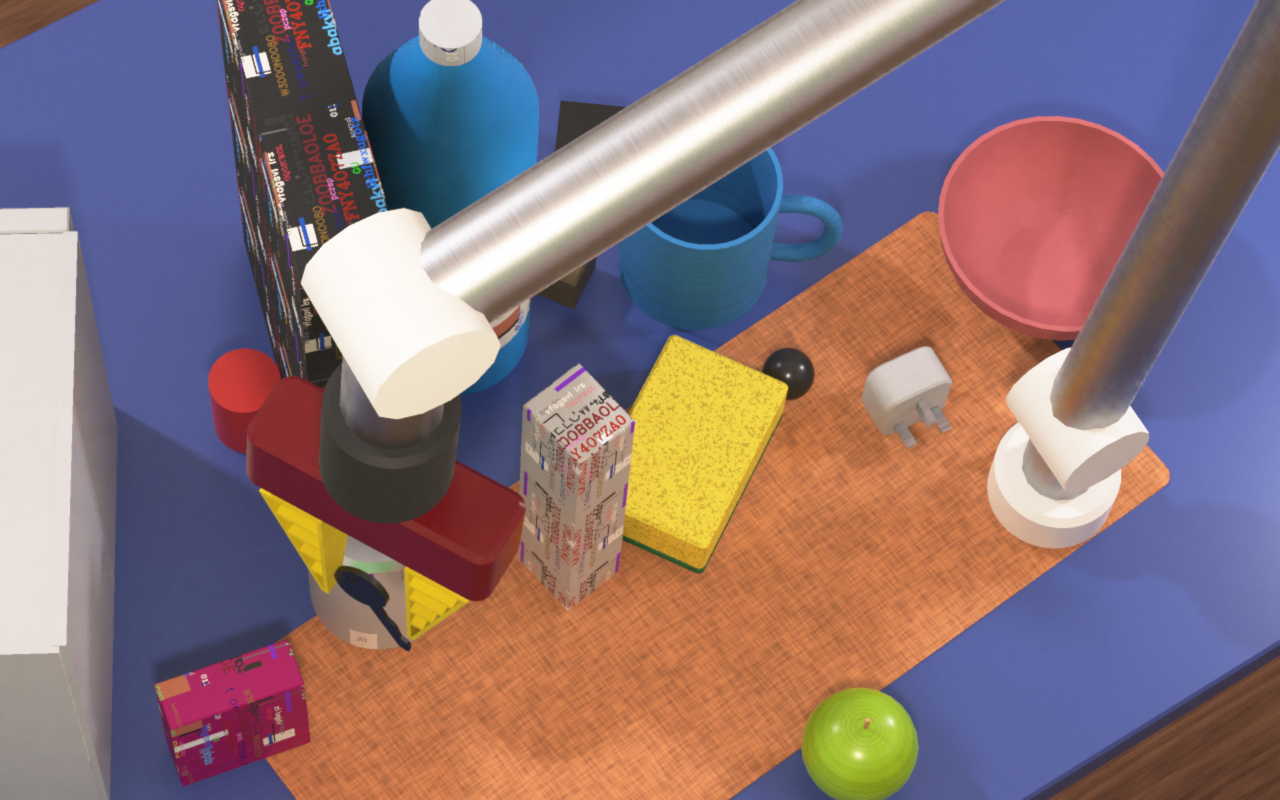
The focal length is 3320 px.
Estimate the distance between the camera and pixel (922, 391). Measure in feet.
5.9

I'd like the distance from the camera to the key at (370, 596). Measure in feet.
4.7

Give me the range from the camera to the ball at (791, 371). Measure in feet.
6.0

Which is nearer to the camera, would you say: pixel (210, 52) or the box at (234, 712)?
box at (234, 712)

